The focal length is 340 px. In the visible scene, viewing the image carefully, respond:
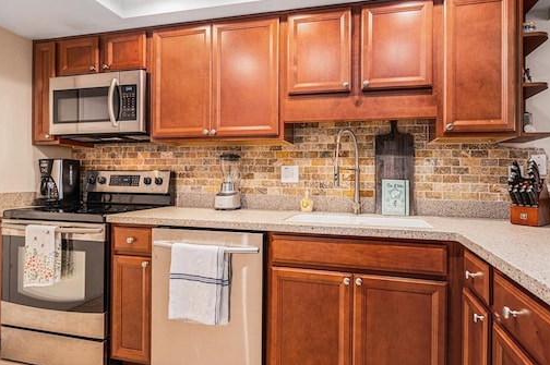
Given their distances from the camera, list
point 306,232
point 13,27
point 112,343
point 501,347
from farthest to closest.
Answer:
1. point 13,27
2. point 112,343
3. point 306,232
4. point 501,347

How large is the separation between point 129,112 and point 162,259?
1053 millimetres

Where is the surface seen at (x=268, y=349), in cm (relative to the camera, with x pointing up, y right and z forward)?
(-87, -3, 180)

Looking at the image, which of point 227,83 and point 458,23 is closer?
point 458,23

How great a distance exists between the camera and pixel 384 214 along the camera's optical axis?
2.15 metres

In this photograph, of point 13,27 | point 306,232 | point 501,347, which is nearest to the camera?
point 501,347

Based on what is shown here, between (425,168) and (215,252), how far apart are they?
1.39 meters

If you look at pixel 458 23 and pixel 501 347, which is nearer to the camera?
pixel 501 347

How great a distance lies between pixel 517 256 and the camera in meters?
1.05

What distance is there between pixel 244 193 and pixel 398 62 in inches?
52.2

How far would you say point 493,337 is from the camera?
115 cm

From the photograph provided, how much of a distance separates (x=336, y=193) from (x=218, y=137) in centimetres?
86

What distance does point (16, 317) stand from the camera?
7.30 ft

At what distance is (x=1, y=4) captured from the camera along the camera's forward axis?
2.15 meters

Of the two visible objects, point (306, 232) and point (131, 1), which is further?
point (131, 1)

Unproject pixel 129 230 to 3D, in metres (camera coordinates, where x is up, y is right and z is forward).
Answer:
(-0.28, -0.84, 2.04)

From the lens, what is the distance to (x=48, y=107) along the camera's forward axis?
2.70 m

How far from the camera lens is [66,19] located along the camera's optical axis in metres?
2.30

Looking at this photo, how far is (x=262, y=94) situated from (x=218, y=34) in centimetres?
50

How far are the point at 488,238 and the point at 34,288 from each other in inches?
98.8

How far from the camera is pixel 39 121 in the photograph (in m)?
2.71

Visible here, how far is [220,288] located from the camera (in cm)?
178

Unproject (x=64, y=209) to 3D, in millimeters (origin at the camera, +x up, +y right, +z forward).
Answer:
(-180, -1381, 2339)
